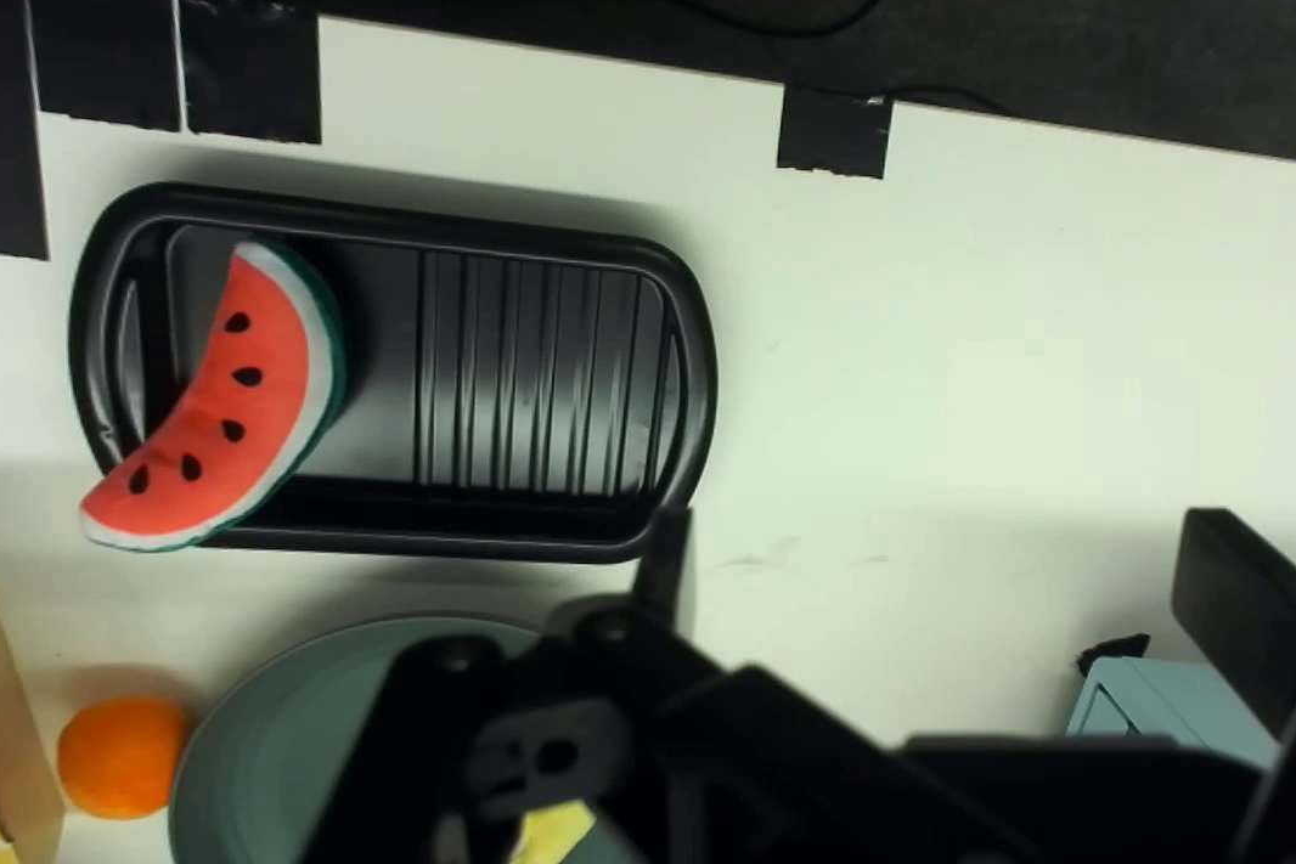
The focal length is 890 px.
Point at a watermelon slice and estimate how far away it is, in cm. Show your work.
Position in the image: (243, 410)
Opposite edges: (154, 551), (318, 276)
Span in the image = √((318 - 154)² + (551 - 276)²) = 320 px
Physical span ≈ 12.5 cm
Distance from the camera = focal length × physical span / span in the image = 890 × 12.5 / 320 = 34.8 cm
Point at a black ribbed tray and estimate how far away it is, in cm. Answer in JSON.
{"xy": [534, 366], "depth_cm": 40.5}
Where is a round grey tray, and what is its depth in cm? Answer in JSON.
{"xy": [326, 706], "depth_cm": 44.6}
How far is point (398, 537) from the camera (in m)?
0.399
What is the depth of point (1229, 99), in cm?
111.9
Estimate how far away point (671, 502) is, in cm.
40.7
